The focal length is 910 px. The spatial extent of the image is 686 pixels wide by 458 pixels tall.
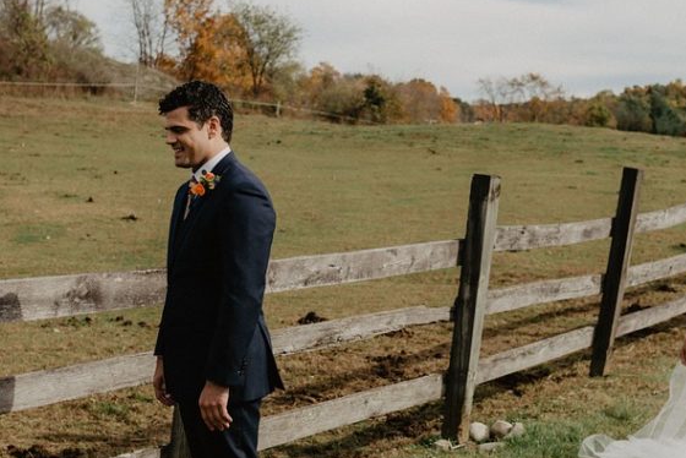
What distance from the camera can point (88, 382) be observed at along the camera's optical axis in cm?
449

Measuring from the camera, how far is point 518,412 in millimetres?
7229

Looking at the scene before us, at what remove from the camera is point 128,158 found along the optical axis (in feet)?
83.2

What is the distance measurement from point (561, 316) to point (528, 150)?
23903mm

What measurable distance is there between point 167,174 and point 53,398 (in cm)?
1864

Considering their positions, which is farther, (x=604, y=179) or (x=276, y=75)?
(x=276, y=75)

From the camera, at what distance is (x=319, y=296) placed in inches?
467

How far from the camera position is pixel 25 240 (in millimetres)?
14893

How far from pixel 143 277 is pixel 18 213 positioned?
1337 centimetres

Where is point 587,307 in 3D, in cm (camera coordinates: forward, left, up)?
(1143, -313, -101)

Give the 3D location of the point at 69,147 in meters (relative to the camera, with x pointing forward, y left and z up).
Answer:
(26.86, 7.61, 2.26)

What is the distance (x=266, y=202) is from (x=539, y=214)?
53.4 feet

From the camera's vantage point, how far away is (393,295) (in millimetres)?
11803

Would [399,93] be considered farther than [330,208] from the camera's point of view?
Yes

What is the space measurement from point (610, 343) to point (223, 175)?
227 inches

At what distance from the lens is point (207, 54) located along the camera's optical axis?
71020mm

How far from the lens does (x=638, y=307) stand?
36.7 ft

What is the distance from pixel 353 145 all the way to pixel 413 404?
1083 inches

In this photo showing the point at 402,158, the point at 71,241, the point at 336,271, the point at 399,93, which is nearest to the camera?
the point at 336,271

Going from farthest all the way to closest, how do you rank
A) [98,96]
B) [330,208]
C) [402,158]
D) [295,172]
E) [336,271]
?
[98,96] > [402,158] > [295,172] > [330,208] > [336,271]

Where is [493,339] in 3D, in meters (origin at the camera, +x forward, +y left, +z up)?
(9.65, -1.61, -1.19)

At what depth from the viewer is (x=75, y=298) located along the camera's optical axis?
4.36 meters

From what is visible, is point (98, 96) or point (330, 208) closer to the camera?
point (330, 208)
